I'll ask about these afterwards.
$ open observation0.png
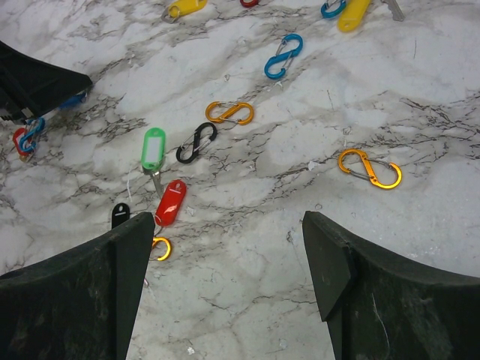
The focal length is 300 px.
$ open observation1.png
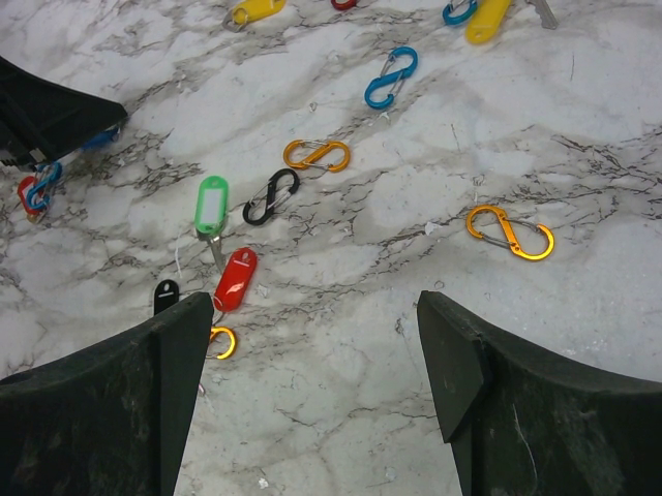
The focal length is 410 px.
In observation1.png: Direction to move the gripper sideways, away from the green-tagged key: right.
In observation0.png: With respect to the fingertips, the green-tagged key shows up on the left side of the frame.
